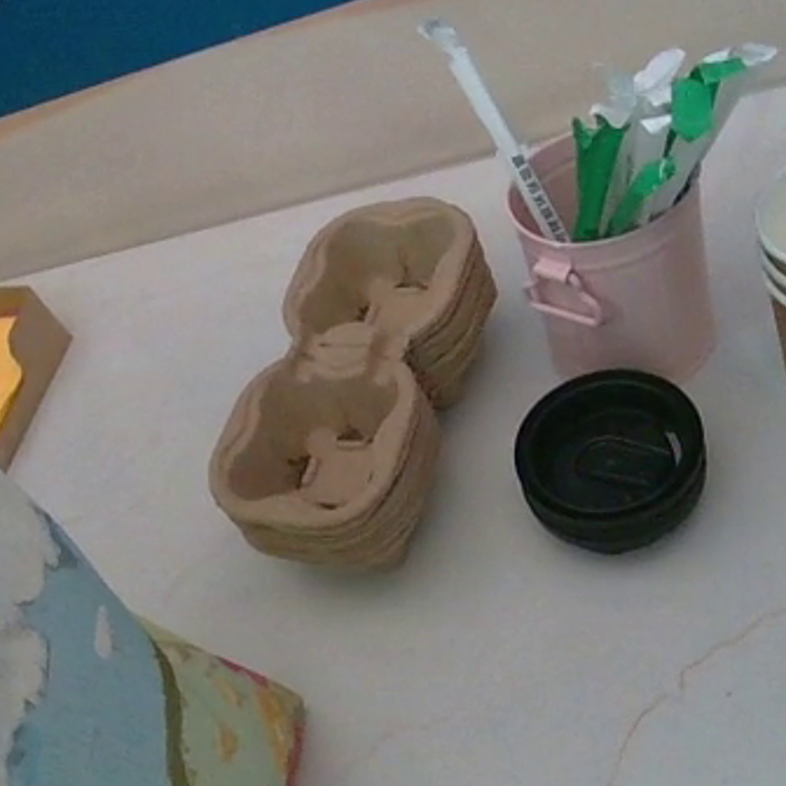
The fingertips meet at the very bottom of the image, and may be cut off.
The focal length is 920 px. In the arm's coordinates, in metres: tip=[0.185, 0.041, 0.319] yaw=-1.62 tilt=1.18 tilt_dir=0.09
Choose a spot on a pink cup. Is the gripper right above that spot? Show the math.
Pink cup: pixel (632, 272)
Spot straight below the gripper: below the image
Error right in the image ≈ 0.048 m
Error up in the image ≈ 0.309 m
Image right, in the arm's axes = (cos(yaw), sin(yaw)) = (cos(-1.62), sin(-1.62)) = (-0.049, -0.999)
Image up, in the arm's axes = (-sin(yaw), cos(yaw)) = (0.999, -0.049)
Move = error right × image right + error up × image up = 0.048 × (-0.049, -0.999) + 0.309 × (0.999, -0.049) = (0.306, -0.063) m
New position = tip + move = (0.185, 0.041) + (0.306, -0.063) = (0.491, -0.022) m
Distance to move = √(0.306² + (-0.063)²) = 0.312 m
Lined up (within 0.02 m)? 0.312 ≥ 0.02, so no
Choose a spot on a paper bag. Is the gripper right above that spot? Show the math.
Paper bag: pixel (29, 681)
Spot straight below the gripper: below the image
Error right in the image ≈ -0.145 m
Error up in the image ≈ 0.079 m
Image right, in the arm's axes = (cos(yaw), sin(yaw)) = (cos(-1.62), sin(-1.62)) = (-0.049, -0.999)
Image up, in the arm's axes = (-sin(yaw), cos(yaw)) = (0.999, -0.049)
Move = error right × image right + error up × image up = -0.145 × (-0.049, -0.999) + 0.079 × (0.999, -0.049) = (0.086, 0.141) m
New position = tip + move = (0.185, 0.041) + (0.086, 0.141) = (0.271, 0.182) m
Distance to move = √(0.086² + 0.141²) = 0.165 m
Lined up (within 0.02 m)? 0.165 ≥ 0.02, so no
